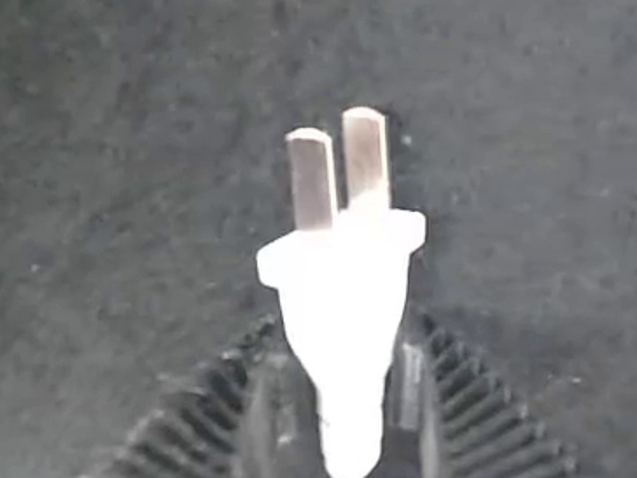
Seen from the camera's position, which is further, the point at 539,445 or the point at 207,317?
the point at 207,317

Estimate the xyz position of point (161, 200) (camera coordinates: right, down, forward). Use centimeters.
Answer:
(-2.2, -0.5, 11.5)

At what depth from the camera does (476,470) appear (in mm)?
93

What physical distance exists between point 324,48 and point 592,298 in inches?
2.18

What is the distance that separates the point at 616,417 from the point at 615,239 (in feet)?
0.10

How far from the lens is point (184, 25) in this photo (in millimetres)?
106

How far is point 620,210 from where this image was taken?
0.11 meters

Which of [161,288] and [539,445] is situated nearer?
[539,445]

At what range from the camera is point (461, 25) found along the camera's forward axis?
0.344ft

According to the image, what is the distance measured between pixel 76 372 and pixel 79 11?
5.4cm

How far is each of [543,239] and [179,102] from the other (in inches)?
2.20

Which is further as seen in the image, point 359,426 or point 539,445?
point 359,426

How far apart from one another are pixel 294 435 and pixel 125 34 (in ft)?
0.21

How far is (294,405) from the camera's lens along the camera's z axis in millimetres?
119

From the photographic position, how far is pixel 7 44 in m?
0.11

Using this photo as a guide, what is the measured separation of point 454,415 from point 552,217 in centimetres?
3.4

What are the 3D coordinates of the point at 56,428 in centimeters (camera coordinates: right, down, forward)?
(-4.1, 3.0, 12.9)

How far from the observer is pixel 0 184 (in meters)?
0.11

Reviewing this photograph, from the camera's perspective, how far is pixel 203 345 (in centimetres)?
12.3

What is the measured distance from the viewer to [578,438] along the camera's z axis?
129 millimetres

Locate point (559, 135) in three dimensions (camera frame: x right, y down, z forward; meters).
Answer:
(0.034, -0.015, 0.110)
